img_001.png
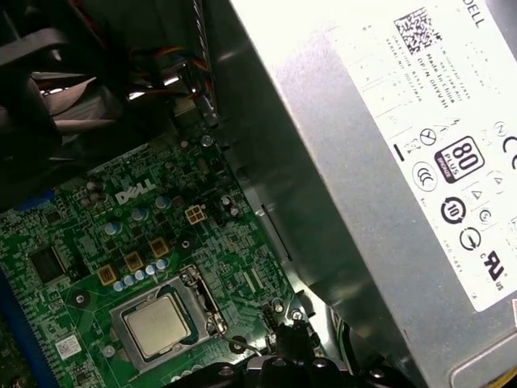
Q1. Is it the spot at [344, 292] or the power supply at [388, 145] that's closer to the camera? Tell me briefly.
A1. The nearer one is the power supply at [388, 145].

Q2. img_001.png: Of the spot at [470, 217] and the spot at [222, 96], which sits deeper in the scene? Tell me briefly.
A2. I think the spot at [222, 96].

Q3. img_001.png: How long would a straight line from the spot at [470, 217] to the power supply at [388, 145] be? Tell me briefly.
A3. It's about 2.8 cm.

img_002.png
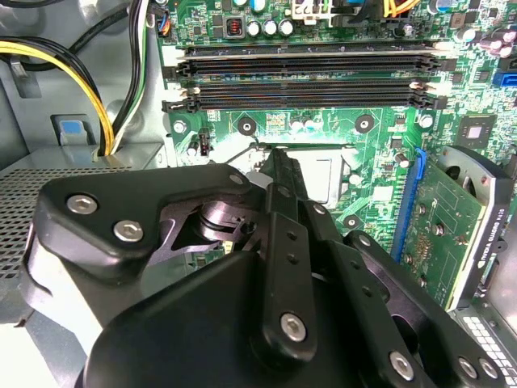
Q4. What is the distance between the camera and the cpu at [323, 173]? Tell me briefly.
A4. About 21.8 cm.

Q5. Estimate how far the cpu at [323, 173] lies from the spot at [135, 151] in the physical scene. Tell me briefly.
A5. Just about 12.6 cm.

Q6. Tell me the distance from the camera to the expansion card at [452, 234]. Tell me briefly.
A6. I'd estimate 17.3 cm.

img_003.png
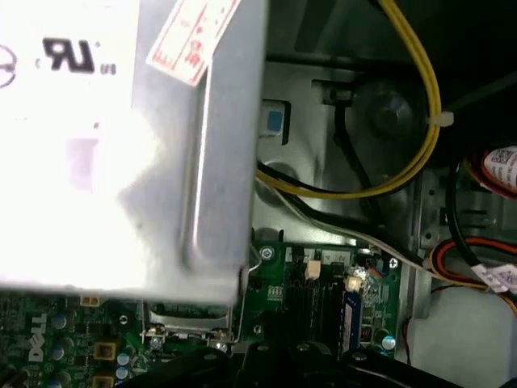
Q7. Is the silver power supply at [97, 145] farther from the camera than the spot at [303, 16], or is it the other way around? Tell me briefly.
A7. The spot at [303, 16] is the farther one.

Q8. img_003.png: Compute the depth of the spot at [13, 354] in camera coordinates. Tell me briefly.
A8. It's 17.6 cm away.

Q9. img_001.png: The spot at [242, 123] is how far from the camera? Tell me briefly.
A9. Its depth is about 14.7 cm.

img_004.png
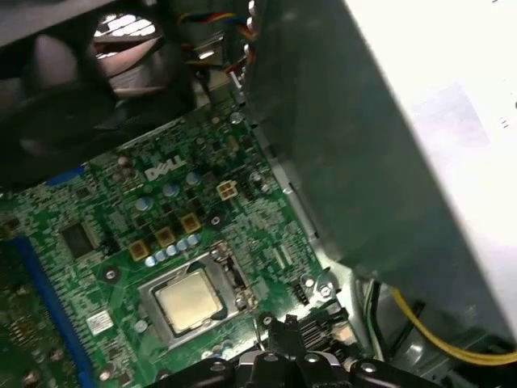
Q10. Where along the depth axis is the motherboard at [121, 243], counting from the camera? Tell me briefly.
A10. Around 20.7 cm.

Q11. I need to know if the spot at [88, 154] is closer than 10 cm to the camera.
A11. nope

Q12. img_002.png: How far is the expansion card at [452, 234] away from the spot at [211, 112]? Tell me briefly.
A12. The distance is about 15.8 cm.

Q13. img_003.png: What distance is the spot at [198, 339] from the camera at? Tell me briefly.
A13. 17.8 cm, roughly.

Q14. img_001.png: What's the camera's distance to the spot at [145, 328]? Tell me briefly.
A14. 20.3 cm from the camera.

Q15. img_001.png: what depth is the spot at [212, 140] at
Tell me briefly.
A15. The camera is 21.8 cm from the spot at [212, 140].

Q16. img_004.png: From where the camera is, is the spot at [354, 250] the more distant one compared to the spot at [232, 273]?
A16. nope

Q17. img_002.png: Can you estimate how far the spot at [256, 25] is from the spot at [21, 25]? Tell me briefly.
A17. Best guess: 14.4 cm.

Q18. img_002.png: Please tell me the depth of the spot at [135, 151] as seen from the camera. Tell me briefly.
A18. Maybe 20.9 cm.

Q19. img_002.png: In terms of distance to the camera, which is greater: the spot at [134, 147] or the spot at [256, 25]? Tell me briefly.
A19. The spot at [134, 147] is further away.

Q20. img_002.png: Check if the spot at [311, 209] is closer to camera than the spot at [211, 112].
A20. yep

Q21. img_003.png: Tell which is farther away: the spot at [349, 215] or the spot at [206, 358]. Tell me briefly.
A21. The spot at [349, 215], it's more distant.

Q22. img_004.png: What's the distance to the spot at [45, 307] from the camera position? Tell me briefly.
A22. The depth is 18.8 cm.

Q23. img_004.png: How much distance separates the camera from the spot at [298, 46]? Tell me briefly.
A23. Roughly 11.5 cm from the viewpoint.

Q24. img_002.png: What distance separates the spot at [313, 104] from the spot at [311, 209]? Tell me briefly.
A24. Somewhere around 9.2 cm.

